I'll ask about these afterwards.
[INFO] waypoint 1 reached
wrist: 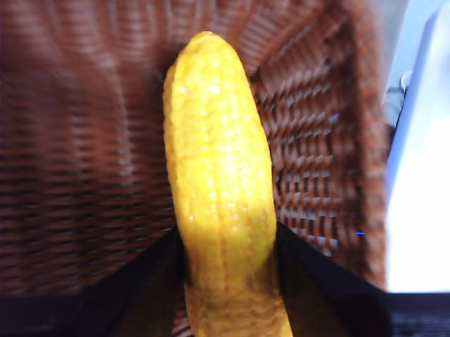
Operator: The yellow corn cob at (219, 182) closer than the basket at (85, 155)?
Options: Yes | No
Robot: Yes
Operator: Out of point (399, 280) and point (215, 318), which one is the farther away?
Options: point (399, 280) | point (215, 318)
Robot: point (399, 280)
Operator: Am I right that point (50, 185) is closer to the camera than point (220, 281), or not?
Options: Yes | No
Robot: No
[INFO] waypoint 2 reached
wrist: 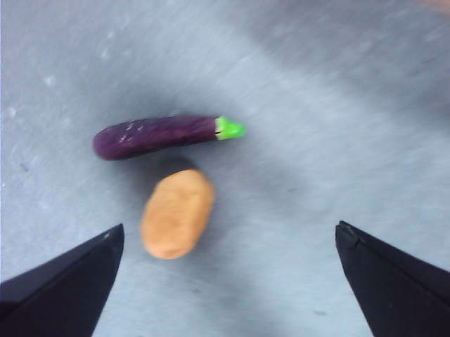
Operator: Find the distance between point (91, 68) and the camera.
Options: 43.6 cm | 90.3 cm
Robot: 43.6 cm
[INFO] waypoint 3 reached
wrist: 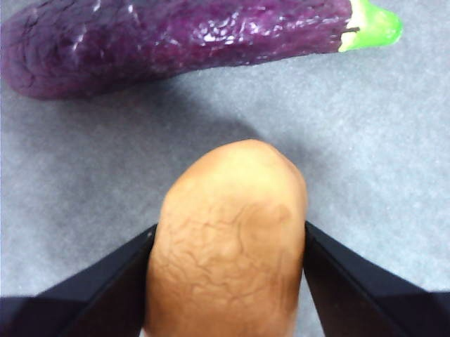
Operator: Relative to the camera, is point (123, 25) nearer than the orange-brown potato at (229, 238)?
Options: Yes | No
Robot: No
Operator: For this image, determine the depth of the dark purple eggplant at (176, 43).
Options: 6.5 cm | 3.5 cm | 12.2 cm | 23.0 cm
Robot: 12.2 cm
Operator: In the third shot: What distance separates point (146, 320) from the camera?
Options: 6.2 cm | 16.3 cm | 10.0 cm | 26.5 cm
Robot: 10.0 cm
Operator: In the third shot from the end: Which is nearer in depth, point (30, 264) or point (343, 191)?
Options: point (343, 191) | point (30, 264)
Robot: point (30, 264)
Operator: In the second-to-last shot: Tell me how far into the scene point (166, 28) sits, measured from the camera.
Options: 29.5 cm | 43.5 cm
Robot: 43.5 cm
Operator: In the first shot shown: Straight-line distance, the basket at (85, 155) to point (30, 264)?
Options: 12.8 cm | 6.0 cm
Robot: 6.0 cm
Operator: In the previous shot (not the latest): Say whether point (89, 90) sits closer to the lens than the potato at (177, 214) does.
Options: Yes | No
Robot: No
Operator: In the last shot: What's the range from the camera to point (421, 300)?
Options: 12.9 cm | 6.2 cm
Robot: 6.2 cm
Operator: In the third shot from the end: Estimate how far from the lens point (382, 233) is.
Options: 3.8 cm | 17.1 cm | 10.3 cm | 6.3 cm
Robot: 17.1 cm
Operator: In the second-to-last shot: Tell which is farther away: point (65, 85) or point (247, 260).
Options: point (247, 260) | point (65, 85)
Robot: point (65, 85)
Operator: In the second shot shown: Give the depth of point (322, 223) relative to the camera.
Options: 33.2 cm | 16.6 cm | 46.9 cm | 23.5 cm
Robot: 33.2 cm
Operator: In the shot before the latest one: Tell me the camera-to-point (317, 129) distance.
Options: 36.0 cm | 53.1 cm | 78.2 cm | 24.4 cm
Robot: 36.0 cm
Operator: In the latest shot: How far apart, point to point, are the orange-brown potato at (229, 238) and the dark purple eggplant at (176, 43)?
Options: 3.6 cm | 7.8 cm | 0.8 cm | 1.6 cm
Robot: 7.8 cm
